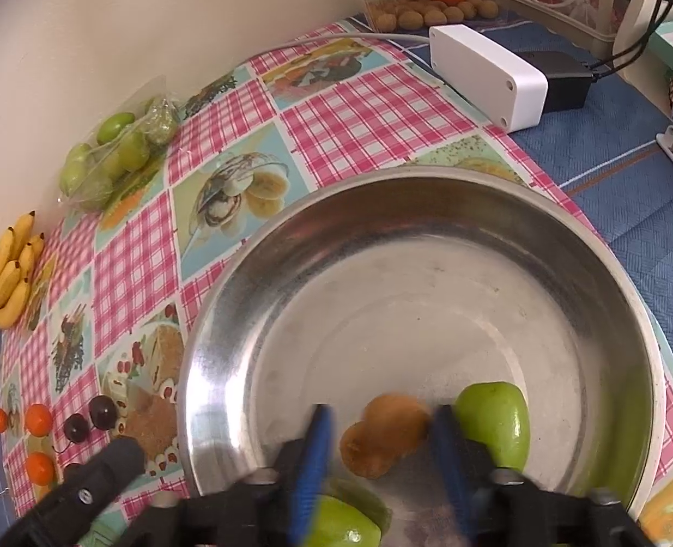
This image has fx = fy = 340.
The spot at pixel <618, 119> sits 18.2 centimeters from the camera.
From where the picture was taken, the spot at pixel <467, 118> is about 21.9 centimeters away.
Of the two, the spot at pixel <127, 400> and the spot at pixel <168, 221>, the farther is the spot at pixel <168, 221>.
